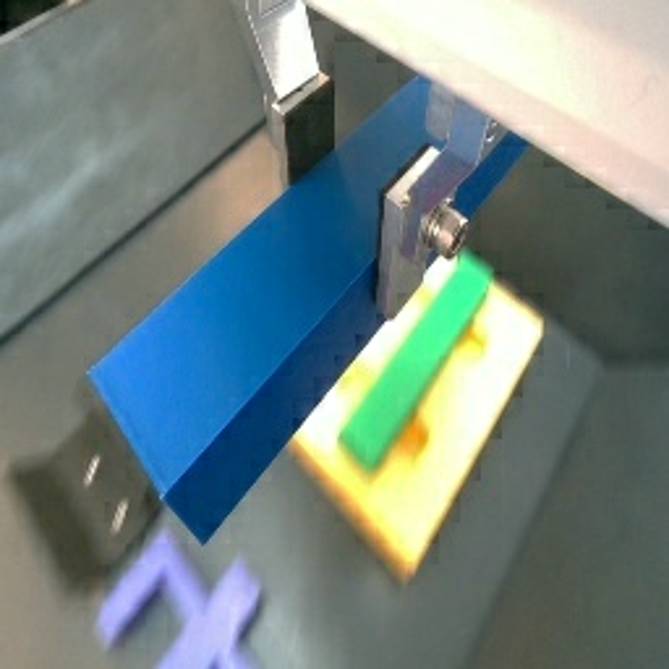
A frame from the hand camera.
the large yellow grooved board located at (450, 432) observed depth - 370 mm
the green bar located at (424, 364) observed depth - 369 mm
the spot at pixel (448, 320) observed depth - 388 mm
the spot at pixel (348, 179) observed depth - 137 mm
